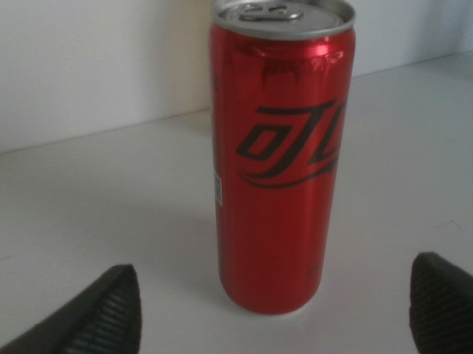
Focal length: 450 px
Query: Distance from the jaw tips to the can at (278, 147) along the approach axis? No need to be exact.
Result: The can at (278, 147) is 7 centimeters ahead.
